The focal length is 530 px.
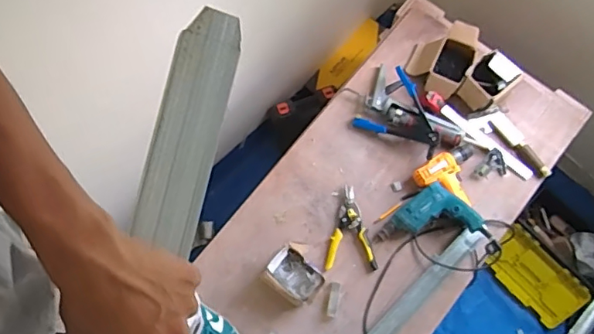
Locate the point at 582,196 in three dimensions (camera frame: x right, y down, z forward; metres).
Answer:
(1.169, 0.122, 2.171)

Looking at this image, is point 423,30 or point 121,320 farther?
point 423,30

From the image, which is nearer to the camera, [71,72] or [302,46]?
[71,72]

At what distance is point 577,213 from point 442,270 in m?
1.056

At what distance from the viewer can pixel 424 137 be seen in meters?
1.474

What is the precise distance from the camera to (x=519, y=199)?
58.25 inches

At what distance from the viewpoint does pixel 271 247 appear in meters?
1.432

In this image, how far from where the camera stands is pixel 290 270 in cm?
137.2

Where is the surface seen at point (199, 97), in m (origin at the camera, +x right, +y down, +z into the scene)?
(-0.080, -0.057, 0.432)

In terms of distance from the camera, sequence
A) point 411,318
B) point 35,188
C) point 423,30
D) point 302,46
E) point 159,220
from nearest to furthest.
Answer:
point 35,188, point 159,220, point 411,318, point 423,30, point 302,46

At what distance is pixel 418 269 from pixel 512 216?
1.017ft

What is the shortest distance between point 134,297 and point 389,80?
131.6cm

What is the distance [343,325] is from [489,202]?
528 mm

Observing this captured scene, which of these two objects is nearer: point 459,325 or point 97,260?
point 97,260

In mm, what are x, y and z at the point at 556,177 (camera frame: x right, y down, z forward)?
(1074, 43, 2192)

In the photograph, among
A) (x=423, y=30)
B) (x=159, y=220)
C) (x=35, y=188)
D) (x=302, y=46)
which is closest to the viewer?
(x=35, y=188)

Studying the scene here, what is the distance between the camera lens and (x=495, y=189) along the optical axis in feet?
4.863

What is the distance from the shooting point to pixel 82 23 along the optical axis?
1.703 meters

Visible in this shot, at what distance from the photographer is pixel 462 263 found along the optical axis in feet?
4.588

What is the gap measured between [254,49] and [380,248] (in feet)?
2.909

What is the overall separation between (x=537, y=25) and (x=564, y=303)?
3.514 ft

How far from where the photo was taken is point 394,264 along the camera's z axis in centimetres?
143.7

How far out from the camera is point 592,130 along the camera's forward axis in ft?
6.874
